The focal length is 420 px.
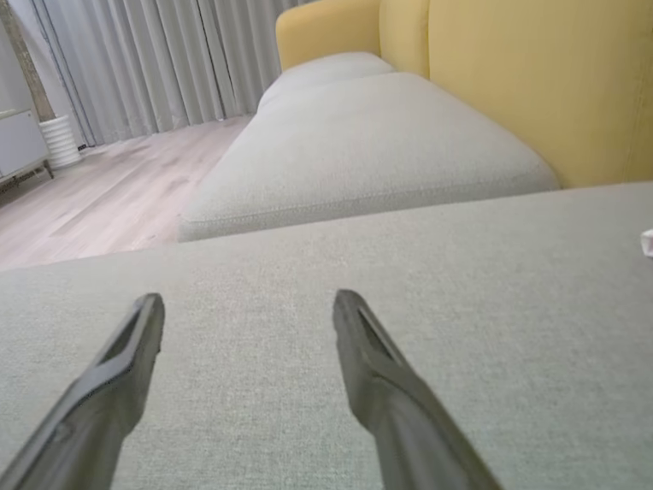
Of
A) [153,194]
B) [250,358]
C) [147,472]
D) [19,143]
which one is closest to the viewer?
[147,472]

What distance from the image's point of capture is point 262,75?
11.443ft

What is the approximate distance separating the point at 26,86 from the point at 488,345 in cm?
387.9

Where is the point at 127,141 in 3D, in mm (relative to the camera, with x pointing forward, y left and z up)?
(3492, 1723, 916)

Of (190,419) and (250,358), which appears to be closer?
(190,419)

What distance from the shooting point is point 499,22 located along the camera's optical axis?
0.867 meters

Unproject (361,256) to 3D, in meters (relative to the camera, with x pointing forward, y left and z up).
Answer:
(0.359, -0.027, -0.010)

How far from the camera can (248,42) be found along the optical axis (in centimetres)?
338.1

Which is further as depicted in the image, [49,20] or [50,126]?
[49,20]

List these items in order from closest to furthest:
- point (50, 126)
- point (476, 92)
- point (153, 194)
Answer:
1. point (476, 92)
2. point (153, 194)
3. point (50, 126)

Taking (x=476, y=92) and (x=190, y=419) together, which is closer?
(x=190, y=419)

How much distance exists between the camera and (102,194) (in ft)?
7.016

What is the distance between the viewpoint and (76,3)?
125.57 inches

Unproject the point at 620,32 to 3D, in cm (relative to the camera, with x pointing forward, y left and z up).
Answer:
(53.4, -32.1, 23.4)

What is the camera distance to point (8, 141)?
232.5 cm

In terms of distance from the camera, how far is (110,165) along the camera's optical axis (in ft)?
9.029

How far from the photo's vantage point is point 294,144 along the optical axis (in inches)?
31.28

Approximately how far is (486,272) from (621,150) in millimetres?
371

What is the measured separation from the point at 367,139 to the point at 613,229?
0.438 meters

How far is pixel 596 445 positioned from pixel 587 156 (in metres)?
0.510

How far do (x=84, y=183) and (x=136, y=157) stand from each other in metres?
0.479

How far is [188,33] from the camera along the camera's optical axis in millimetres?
3330

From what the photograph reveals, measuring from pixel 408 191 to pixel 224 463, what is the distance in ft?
1.577
